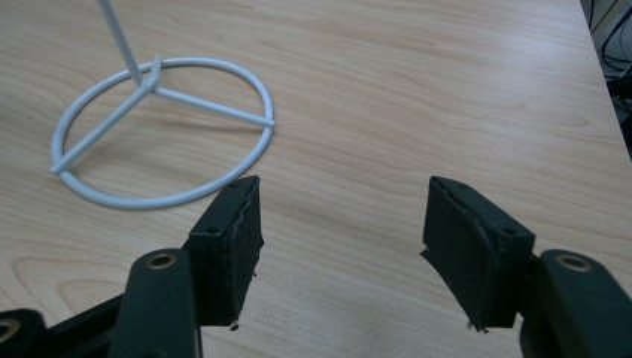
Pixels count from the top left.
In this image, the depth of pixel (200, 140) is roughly 20.2 centimeters.
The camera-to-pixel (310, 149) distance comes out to 20.0 centimeters.
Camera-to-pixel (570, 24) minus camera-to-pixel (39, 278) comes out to 16.6 centimeters.
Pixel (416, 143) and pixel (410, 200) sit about 4.5 centimeters from each other.
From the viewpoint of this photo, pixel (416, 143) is 20.6 centimeters away.
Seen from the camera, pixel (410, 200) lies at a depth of 17.9 centimeters.
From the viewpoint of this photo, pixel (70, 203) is 17.1 centimeters away.
